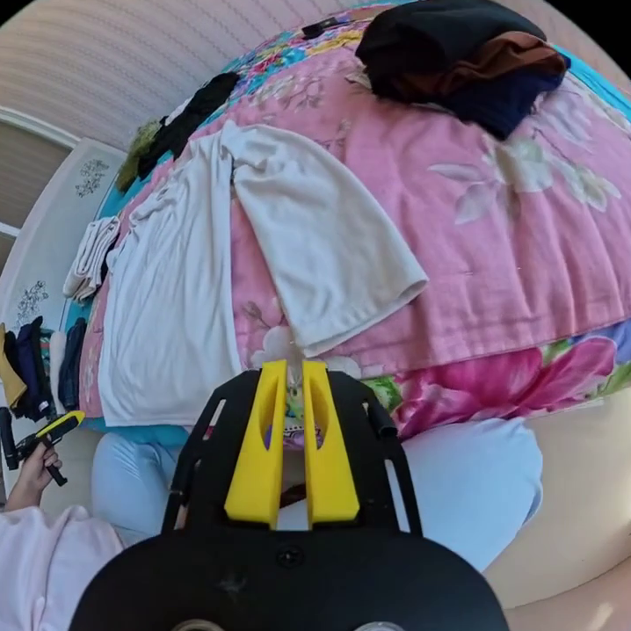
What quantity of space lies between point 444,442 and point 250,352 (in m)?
0.233

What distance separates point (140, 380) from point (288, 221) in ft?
1.341

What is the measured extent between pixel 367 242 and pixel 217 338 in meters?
0.218

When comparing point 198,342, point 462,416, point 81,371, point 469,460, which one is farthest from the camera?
point 81,371

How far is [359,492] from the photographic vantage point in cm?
5.6

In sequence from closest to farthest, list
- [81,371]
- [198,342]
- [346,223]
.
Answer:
[346,223] → [198,342] → [81,371]

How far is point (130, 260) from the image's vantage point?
598 mm

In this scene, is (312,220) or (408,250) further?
(312,220)

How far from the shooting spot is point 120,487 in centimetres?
36.9

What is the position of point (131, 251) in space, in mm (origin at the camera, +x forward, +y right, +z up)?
(628, -553, 222)

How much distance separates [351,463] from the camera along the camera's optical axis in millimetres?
65

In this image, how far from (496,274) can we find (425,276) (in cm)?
7.0

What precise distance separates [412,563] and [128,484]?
2.219 ft

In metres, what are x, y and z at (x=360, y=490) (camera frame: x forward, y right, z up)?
(0.057, 0.014, -0.047)

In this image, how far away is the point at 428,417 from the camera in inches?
8.80

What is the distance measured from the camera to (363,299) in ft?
0.774

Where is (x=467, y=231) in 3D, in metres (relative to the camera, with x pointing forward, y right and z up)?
(0.208, 0.142, 0.083)

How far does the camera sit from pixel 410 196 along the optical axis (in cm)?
24.3

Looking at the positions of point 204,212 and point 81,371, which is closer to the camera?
point 204,212

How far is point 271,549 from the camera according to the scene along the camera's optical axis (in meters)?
0.036

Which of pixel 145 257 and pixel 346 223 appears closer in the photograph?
pixel 346 223

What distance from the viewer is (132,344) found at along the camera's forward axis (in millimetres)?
448

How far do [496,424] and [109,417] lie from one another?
0.782 metres
